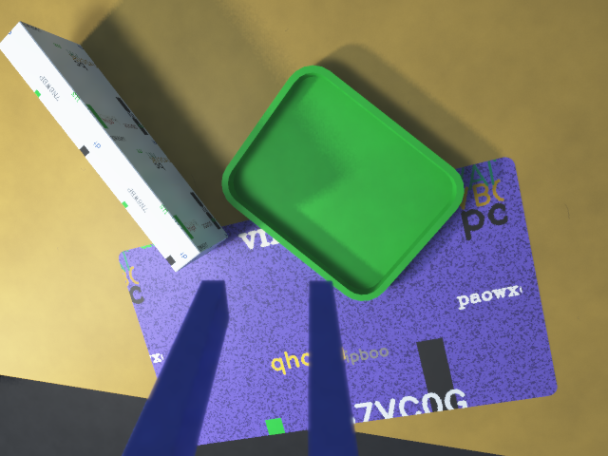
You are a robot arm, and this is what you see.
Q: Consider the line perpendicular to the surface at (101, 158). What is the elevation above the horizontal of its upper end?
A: 90°
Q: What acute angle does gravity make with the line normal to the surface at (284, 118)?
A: 0°
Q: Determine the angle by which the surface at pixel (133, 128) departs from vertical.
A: 0°
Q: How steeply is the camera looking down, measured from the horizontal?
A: 77°
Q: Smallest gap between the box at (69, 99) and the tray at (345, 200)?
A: 2.9 cm
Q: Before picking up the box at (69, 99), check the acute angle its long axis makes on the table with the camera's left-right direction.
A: 52°
